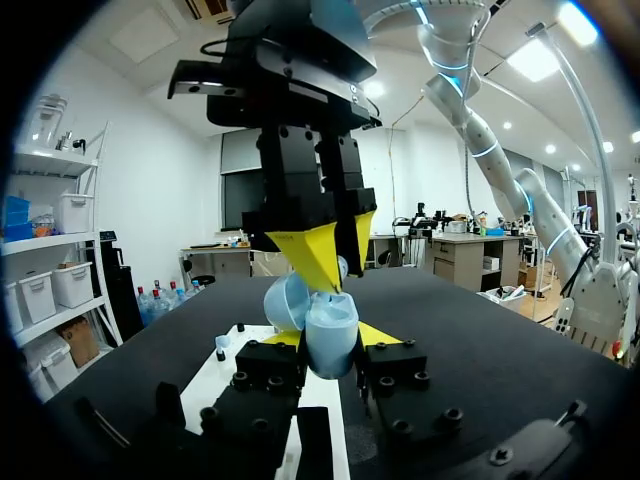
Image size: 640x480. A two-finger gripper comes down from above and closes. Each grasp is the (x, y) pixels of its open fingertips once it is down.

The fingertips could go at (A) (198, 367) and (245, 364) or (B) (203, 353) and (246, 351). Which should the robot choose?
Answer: B

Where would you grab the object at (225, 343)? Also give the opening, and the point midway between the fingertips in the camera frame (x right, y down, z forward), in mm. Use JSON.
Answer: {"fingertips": [[207, 351], [240, 357]], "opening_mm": 49, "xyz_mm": [-129, 134, 205]}

